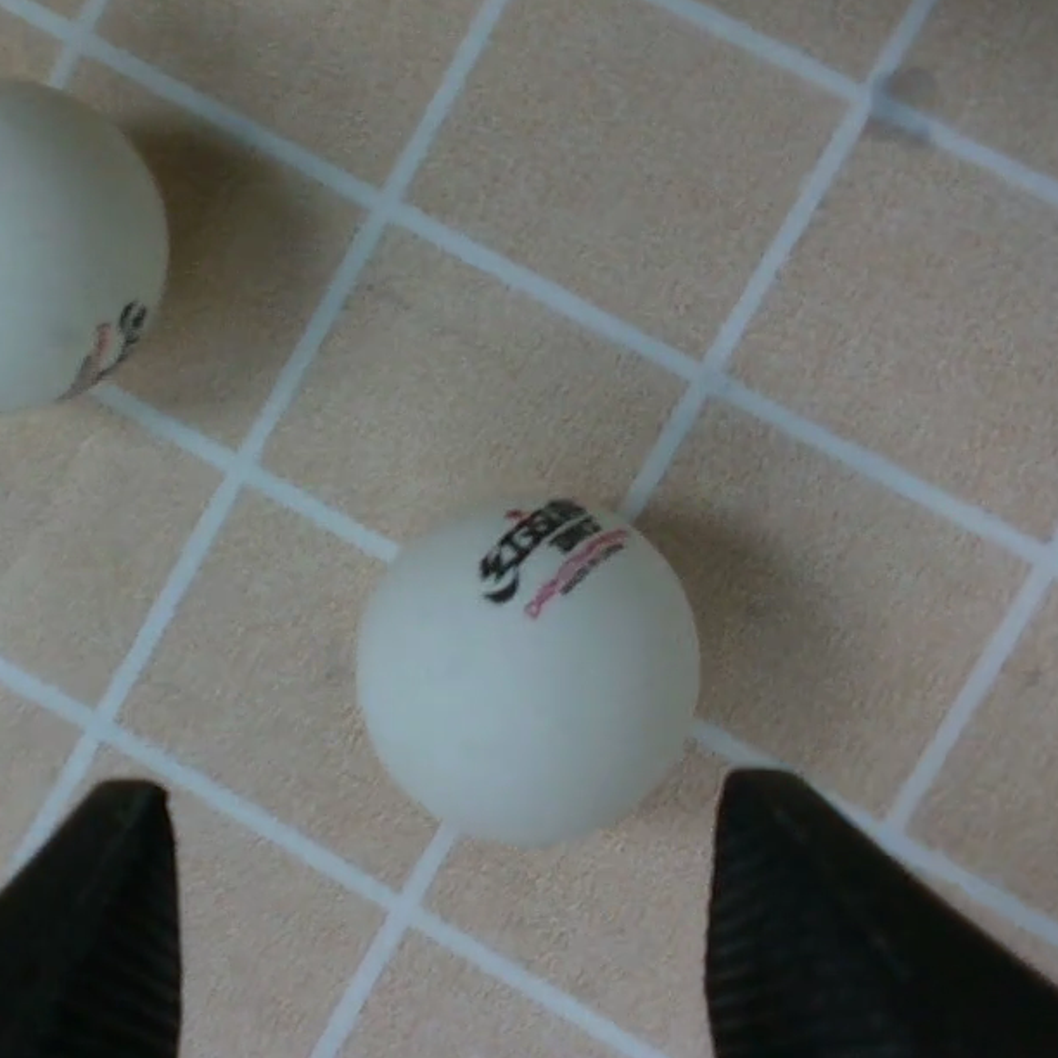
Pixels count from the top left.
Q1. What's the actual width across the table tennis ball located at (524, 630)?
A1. 3.8cm.

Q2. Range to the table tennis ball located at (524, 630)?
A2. 16.6cm.

